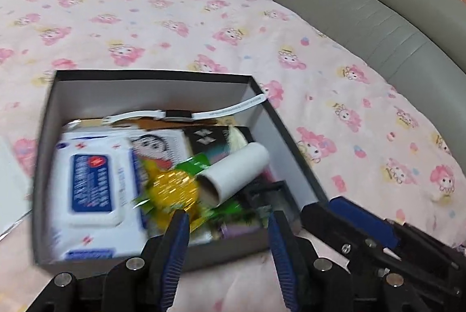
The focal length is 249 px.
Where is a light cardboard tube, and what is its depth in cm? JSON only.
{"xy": [232, 173], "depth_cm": 27.8}
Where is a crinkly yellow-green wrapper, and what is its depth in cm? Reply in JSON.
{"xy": [175, 193], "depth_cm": 23.1}
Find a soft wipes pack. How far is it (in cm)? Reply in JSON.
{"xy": [95, 190], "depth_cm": 21.9}
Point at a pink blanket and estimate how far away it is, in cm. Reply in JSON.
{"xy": [147, 22], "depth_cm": 59.1}
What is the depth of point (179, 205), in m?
0.225
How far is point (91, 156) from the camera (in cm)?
24.7
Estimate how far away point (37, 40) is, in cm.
40.2
